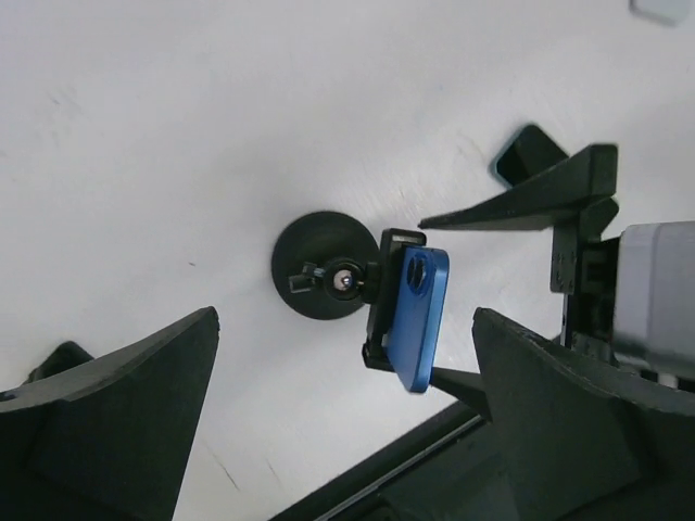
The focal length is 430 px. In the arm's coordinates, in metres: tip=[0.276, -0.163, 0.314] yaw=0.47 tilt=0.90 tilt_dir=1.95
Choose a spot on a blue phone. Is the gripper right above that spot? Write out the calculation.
Blue phone: pixel (411, 342)
Where the gripper would land: (324, 296)
Error right in the picture ~ 0.040 m
Error up in the picture ~ -0.019 m
Picture right, in the arm's axes = (cos(yaw), sin(yaw)) = (cos(0.47), sin(0.47)) = (0.892, 0.453)
Picture up, in the arm's axes = (-sin(yaw), cos(yaw)) = (-0.453, 0.892)
Move = error right * picture right + error up * picture up = 0.040 * (0.892, 0.453) + (-0.019) * (-0.453, 0.892) = (0.044, 0.001) m
Target = tip + move = (0.276, -0.163) + (0.044, 0.001) = (0.320, -0.162) m
Length of the move = sqrt(0.044**2 + 0.001**2) = 0.044 m
Lined up (within 0.02 m)? 0.044 >= 0.02, so no
